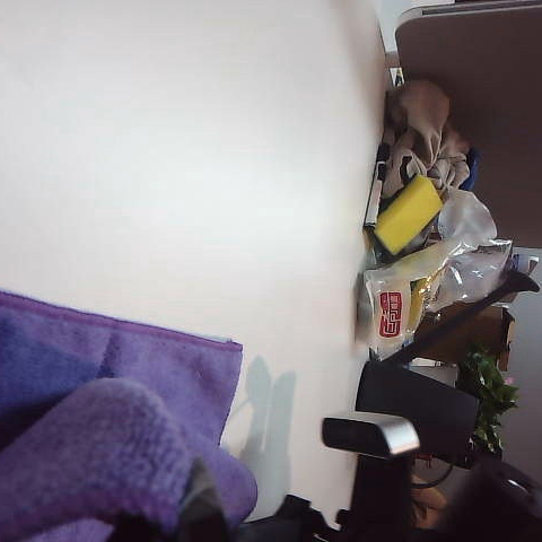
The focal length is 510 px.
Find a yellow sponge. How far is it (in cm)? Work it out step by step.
Pixel: (408, 211)
Edges: (379, 243), (434, 187)
Size in the image = √((434 - 379)² + (243 - 187)²) = 78 px
True size ≈ 11.1 cm
Distance = focal length × true size / size in the image = 510 × 11.1 / 78 = 72.6 cm
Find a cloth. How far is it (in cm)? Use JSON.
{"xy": [29, 384], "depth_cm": 19.2}
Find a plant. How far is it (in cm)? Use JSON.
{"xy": [487, 388], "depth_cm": 141.4}
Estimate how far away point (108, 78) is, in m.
0.216
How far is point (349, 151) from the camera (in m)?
0.602
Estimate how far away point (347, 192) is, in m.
0.618
